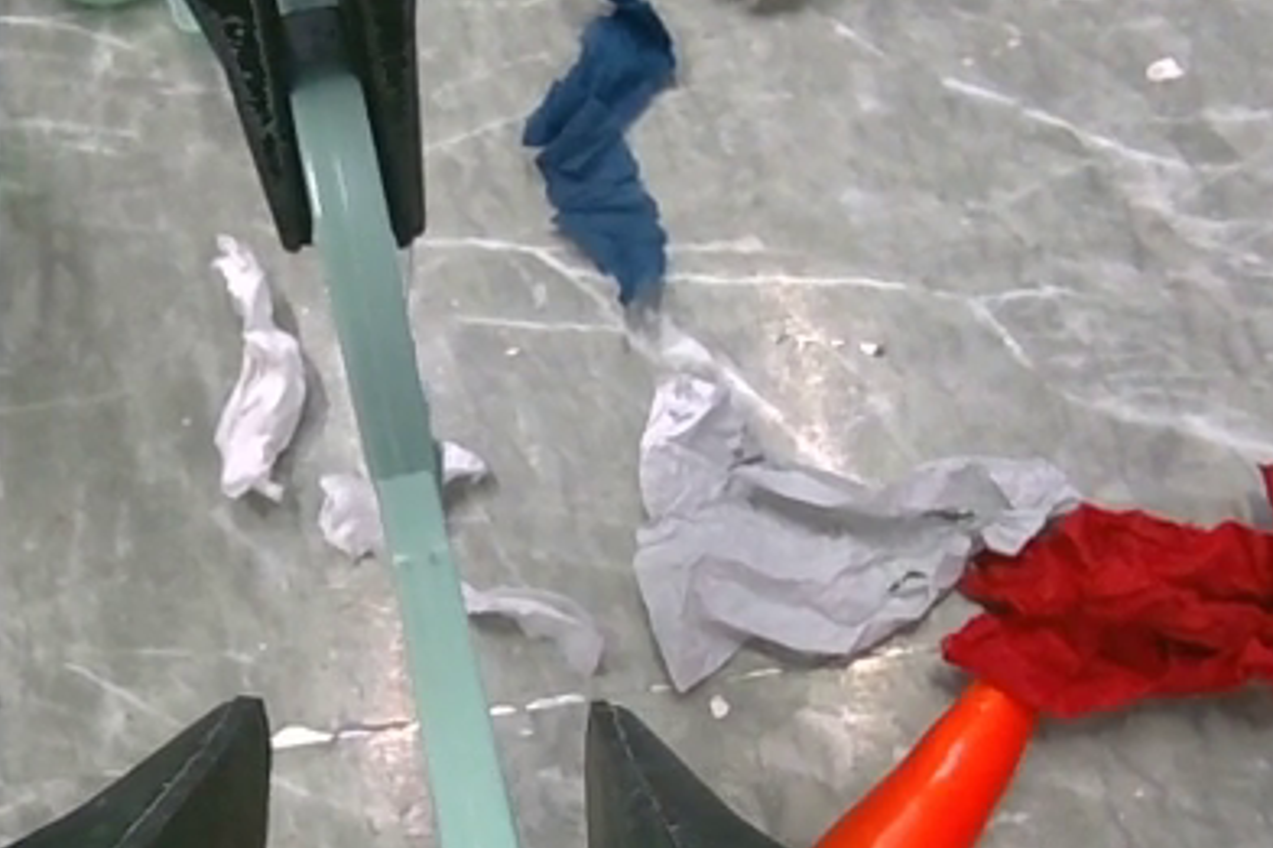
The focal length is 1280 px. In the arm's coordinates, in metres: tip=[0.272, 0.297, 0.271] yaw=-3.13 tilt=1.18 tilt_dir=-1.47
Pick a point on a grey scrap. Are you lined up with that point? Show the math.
Grey scrap: pixel (816, 540)
Where the gripper would land if lowered straight down: (424, 742)
Gap right in the image ≈ 0.059 m
Gap up in the image ≈ 0.101 m
Image right, in the arm's axes = (cos(yaw), sin(yaw)) = (cos(-3.13), sin(-3.13)) = (-1.000, -0.012)
Image up, in the arm's axes = (-sin(yaw), cos(yaw)) = (0.012, -1.000)
Move = gap right × image right + gap up × image up = 0.059 × (-1.000, -0.012) + 0.101 × (0.012, -1.000) = (-0.058, -0.102) m
Goal = tip + move = (0.272, 0.297) + (-0.058, -0.102) = (0.214, 0.195) m
Length of the move = √((-0.058)² + (-0.102)²) = 0.117 m
Lined up (within 0.02 m)? 0.117 ≥ 0.02, so no
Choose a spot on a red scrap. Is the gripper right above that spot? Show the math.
Red scrap: pixel (1173, 605)
Where the gripper would land if lowered straight down: (424, 742)
Gap right in the image ≈ 0.151 m
Gap up in the image ≈ 0.069 m
Image right, in the arm's axes = (cos(yaw), sin(yaw)) = (cos(-3.13), sin(-3.13)) = (-1.000, -0.012)
Image up, in the arm's axes = (-sin(yaw), cos(yaw)) = (0.012, -1.000)
Move = gap right × image right + gap up × image up = 0.151 × (-1.000, -0.012) + 0.069 × (0.012, -1.000) = (-0.150, -0.071) m
Goal = tip + move = (0.272, 0.297) + (-0.150, -0.071) = (0.122, 0.226) m
Length of the move = √((-0.150)² + (-0.071)²) = 0.166 m
Lined up (within 0.02 m)? 0.166 ≥ 0.02, so no
